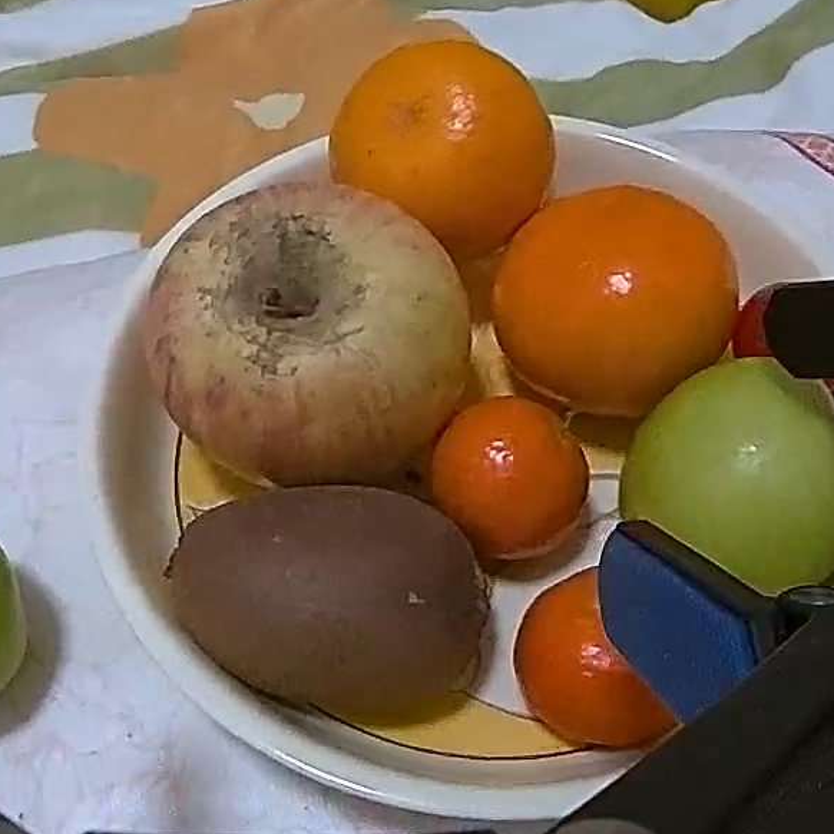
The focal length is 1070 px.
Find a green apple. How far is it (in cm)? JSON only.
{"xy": [748, 463], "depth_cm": 20.3}
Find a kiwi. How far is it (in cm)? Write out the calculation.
Pixel: (343, 599)
Opposite edges: (172, 601), (487, 601)
Size in pixels = 487 - 172 = 315 px
True size ≈ 6.4 cm
Depth = focal length * true size / size in pixels = 1070 * 6.4 / 315 = 21.7 cm
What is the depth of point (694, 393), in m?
0.22
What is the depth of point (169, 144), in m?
0.63
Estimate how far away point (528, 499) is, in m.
0.22
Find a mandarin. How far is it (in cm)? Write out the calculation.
Pixel: (437, 126)
Opposite edges: (357, 79), (542, 199)
Size in pixels = sqrt((542 - 357)^2 + (199 - 79)^2) = 221 px
True size ≈ 5.6 cm
Depth = focal length * true size / size in pixels = 1070 * 5.6 / 221 = 27.1 cm
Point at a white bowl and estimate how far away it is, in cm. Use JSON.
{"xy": [502, 767], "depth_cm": 19.8}
